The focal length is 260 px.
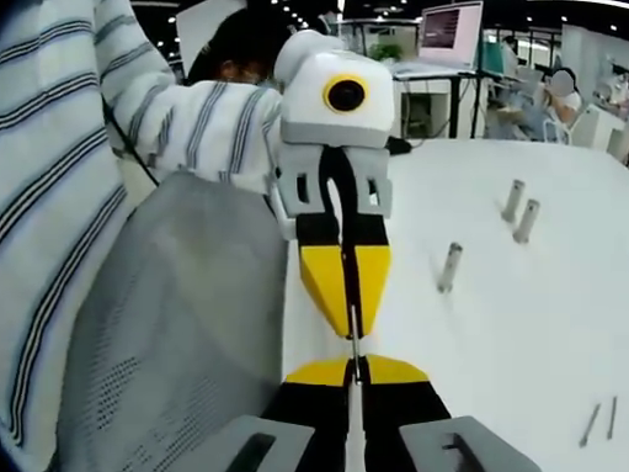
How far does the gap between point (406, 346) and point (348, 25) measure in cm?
539.4

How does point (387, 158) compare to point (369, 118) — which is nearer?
point (369, 118)

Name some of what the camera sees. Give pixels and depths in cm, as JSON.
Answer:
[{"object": "metal pins", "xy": [511, 200], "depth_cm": 29.4}]

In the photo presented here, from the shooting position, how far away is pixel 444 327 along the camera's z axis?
0.218 m

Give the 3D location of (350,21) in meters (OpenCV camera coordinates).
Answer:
(0.522, -4.256, 3.832)

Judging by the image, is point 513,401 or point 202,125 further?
point 202,125

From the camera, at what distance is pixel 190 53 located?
2.453 metres

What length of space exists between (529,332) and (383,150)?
0.231 meters

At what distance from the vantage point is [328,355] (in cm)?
22.3

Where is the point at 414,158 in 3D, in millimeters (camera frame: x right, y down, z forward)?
(204, -164, 498)

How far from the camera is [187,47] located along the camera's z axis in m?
2.362

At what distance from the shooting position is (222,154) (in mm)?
240

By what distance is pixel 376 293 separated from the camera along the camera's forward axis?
4.80 inches

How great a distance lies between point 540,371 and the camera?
148mm

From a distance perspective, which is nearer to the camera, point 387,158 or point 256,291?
point 387,158

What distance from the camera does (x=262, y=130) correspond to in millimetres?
227

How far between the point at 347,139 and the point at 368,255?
0.082 metres

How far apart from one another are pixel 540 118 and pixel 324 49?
2.383 meters
